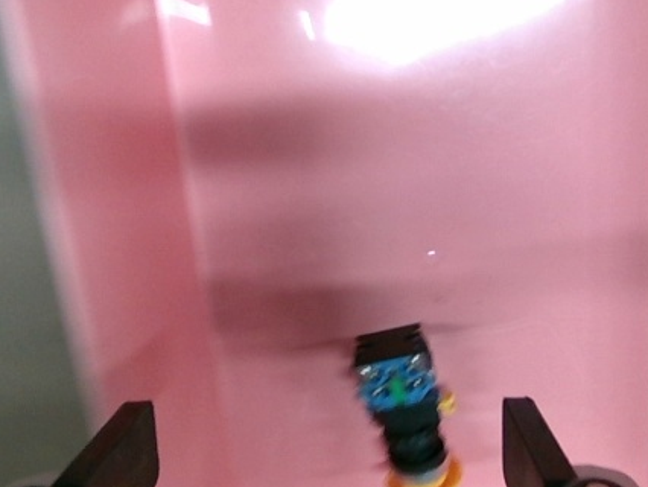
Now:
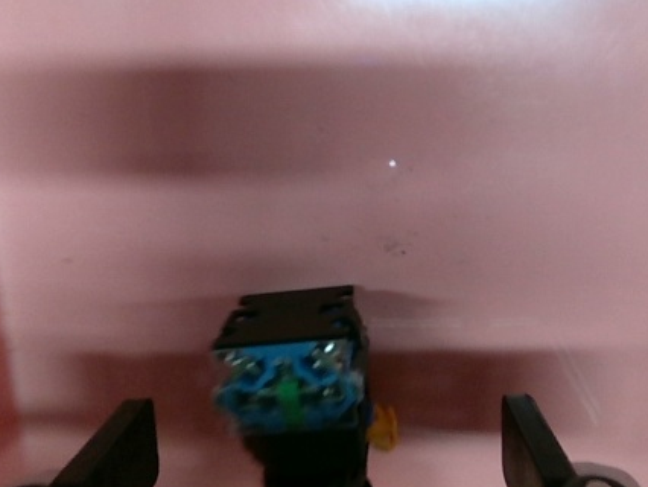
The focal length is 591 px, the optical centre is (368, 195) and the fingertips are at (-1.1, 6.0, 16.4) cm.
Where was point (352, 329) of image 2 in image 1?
[425, 347]
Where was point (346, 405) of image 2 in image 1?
[427, 388]
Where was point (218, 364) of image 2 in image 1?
[357, 374]
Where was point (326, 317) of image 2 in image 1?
[410, 342]
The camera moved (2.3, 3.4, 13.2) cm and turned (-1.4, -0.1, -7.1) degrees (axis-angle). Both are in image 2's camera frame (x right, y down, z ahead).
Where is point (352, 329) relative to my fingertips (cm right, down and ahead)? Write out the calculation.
Same point in image 1: (425, 347)
Lens distortion: small
With the camera's turn undone = (425, 347) rotated by (1.4, 0.1, 7.1) degrees = (407, 338)
Disparity in x = 407 - 352 = 55 px
Pixels from centre = 407 - 368 = 39 px
Depth = (focal length · move right - pixels from centre · move ahead) / disparity = (591 · 2.3 - 39 · 13.2) / 55 = (1359.3 - 514.8) / 55 = 844.5 / 55 = 15.4 cm
Right of the camera = (x - centre x) · depth / focal length = (352 - 368) · 15.4 / 591 = -0.4 cm
Down from the camera = (y - centre y) · depth / focal length = (329 - 195) · 15.4 / 591 = 3.5 cm
Offset = (right, down, depth) - fingertips = (-0.4, 3.5, 15.4) - (-1.1, 6.0, 16.4) = (0.7, -2.5, -1.0) cm
Between the fingers? no
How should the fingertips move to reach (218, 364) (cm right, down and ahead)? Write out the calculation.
Same point in image 1: (357, 374)
Lens distortion: small
With the camera's turn undone = (357, 374) rotated by (1.4, 0.1, 7.1) degrees = (337, 356)
Disparity in x = 337 - 218 = 119 px
Pixels from centre = 337 - 368 = -31 px
Depth = (focal length · move right - pixels from centre · move ahead) / disparity = (591 · 2.3 - (-31) · 13.2) / 119 = (1359.3 - (-409.2)) / 119 = 1768.5 / 119 = 14.9 cm
Right of the camera = (x - centre x) · depth / focal length = (218 - 368) · 14.9 / 591 = -3.8 cm
Down from the camera = (y - centre y) · depth / focal length = (364 - 195) · 14.9 / 591 = 4.3 cm
Offset = (right, down, depth) - fingertips = (-3.8, 4.3, 14.9) - (-1.1, 6.0, 16.4) = (-2.7, -1.7, -1.5) cm
Between the fingers? no
